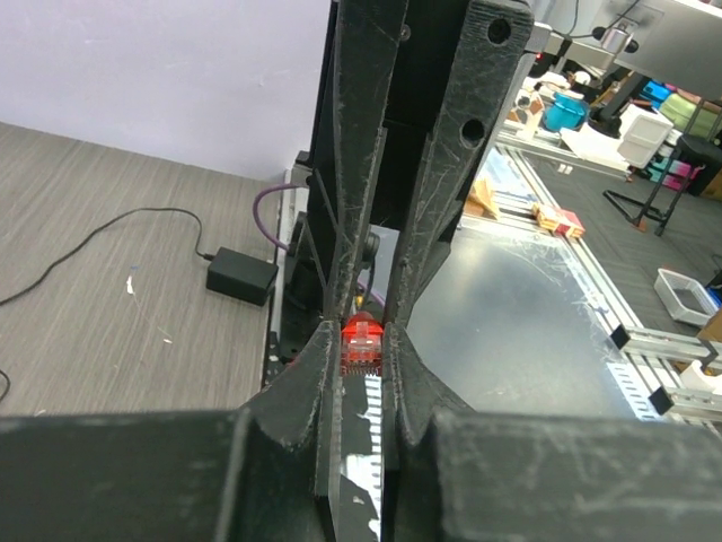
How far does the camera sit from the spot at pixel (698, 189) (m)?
It's roughly 4.299m from the lens.
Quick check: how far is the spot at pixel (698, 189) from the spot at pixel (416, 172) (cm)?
514.1cm
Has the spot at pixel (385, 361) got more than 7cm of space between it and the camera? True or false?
True.
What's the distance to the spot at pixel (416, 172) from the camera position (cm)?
It's roughly 18.8cm from the lens.
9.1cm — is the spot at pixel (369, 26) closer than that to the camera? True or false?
False.
